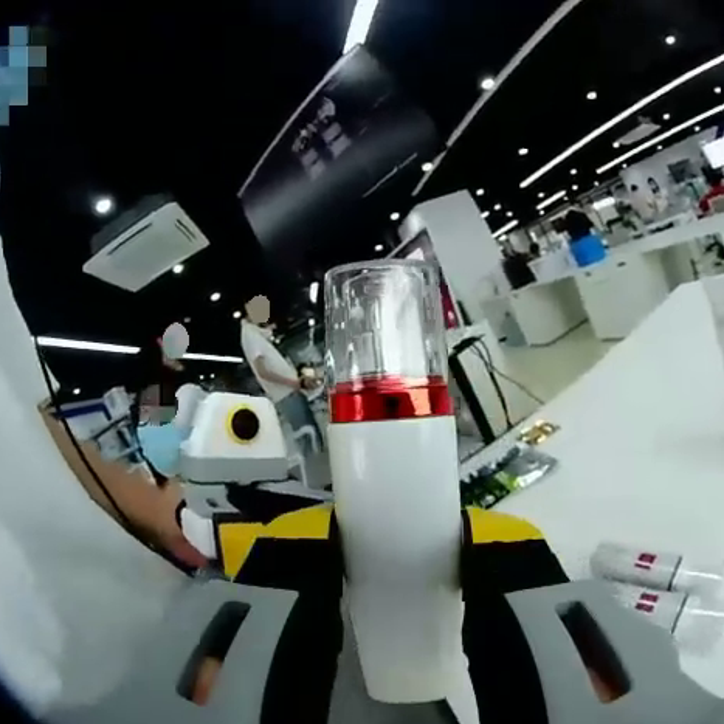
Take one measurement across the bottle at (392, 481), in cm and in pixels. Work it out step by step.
True size ≈ 3.7 cm
Edge pixels: (333, 485), (457, 477)
Size in the image = sqrt((457 - 333)^2 + (485 - 477)^2) = 124 px
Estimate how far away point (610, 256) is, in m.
2.535
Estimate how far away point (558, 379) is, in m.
2.531
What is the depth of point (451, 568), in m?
0.085
